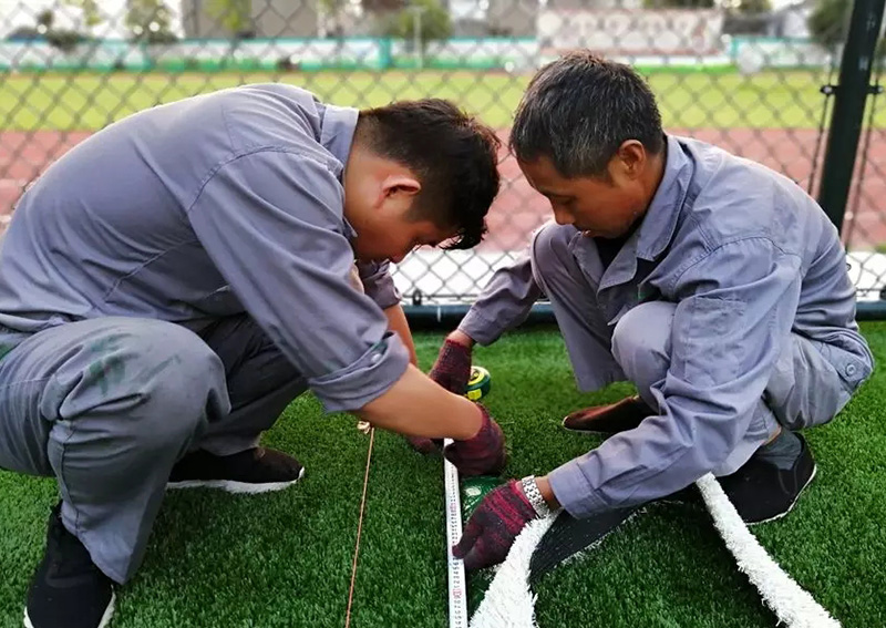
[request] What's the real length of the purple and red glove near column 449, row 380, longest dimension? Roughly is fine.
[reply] 24 cm
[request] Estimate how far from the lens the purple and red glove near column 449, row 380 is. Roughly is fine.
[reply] 256 cm
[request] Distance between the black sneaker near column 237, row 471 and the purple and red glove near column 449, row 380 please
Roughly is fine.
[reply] 48 cm
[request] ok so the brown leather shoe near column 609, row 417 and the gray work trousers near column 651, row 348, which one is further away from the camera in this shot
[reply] The brown leather shoe
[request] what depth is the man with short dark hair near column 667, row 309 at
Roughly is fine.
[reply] 214 cm
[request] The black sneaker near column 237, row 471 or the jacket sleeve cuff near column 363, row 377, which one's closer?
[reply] The jacket sleeve cuff
